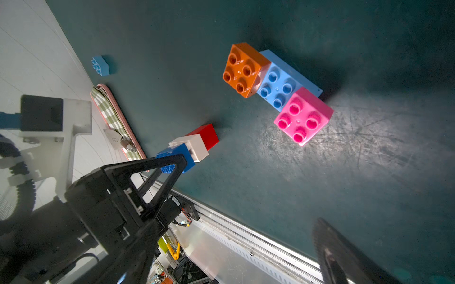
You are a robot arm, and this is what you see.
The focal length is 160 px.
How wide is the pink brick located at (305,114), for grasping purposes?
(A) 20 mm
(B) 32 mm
B
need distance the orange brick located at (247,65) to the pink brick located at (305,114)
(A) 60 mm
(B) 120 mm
A
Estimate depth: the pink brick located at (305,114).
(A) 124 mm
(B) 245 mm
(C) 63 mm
A
